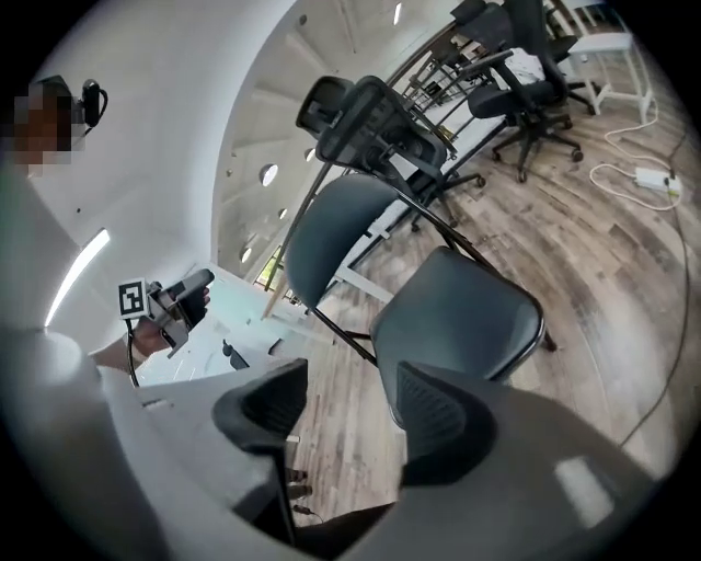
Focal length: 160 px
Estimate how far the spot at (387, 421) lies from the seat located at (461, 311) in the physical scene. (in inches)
About 30.5 inches apart.
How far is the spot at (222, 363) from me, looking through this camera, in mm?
The camera is 1860 millimeters from the spot at (222, 363).
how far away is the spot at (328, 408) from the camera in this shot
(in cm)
115.2 centimeters or so.
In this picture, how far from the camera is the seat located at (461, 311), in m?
I'd estimate 0.320 meters.
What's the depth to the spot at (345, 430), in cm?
Approximately 87.5 centimeters.
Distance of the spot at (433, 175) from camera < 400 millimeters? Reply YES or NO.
NO
